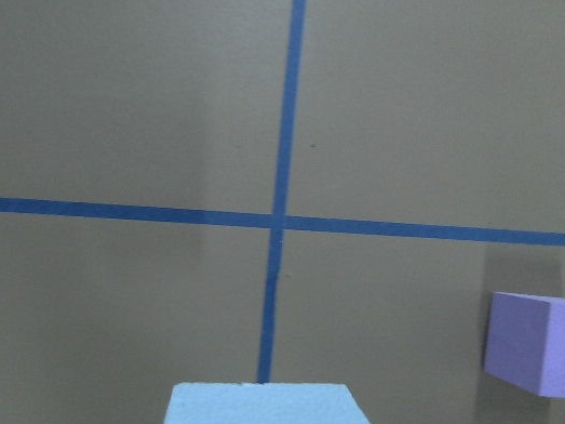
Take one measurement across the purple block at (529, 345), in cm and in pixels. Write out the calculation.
Real size ≈ 6.2 cm
Edge pixels: (525, 389), (534, 295)
Size in the image = √((534 - 525)² + (389 - 295)²) = 94 px
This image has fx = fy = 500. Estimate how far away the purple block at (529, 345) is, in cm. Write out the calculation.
Distance from the camera = focal length · real size / size in the image = 500 · 6.2 / 94 = 33.0 cm
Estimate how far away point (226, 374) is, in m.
0.356
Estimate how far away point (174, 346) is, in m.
0.352
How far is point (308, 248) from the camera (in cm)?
36.2
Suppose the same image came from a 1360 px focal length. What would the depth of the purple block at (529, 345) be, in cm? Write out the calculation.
Distance from the camera = focal length · real size / size in the image = 1360 · 6.2 / 94 = 89.7 cm
